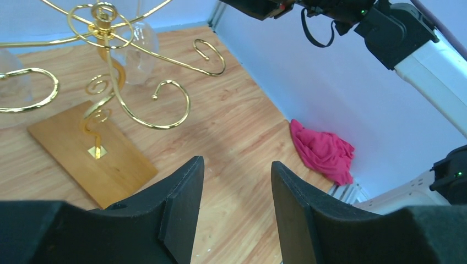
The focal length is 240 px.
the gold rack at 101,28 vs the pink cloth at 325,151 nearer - the gold rack
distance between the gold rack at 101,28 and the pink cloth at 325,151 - 670 millimeters
